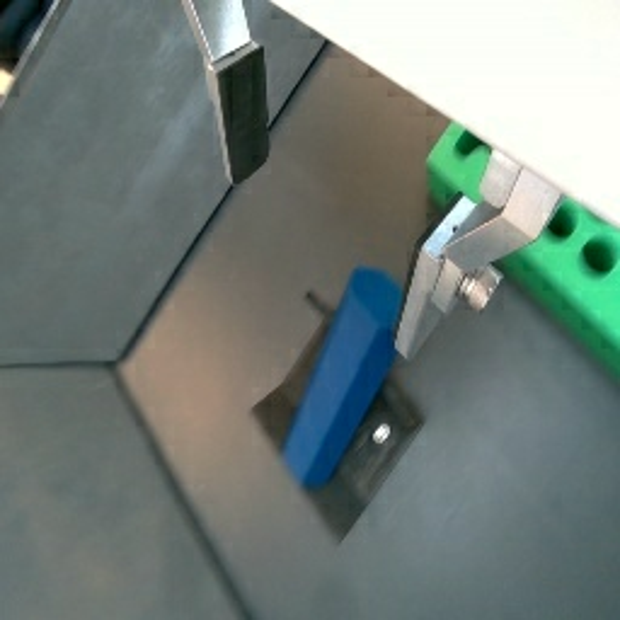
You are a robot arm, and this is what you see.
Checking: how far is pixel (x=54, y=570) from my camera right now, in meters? Close to 0.348 meters.
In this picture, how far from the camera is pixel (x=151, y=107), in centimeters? About 40.3 centimeters.
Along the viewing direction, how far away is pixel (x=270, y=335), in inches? Maybe 15.9 inches.
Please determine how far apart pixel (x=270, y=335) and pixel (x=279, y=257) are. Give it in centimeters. Close to 6.4 centimeters.
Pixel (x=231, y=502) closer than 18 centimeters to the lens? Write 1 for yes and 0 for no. 0
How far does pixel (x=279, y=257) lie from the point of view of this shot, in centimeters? The camera is 41.4 centimeters from pixel (x=279, y=257).
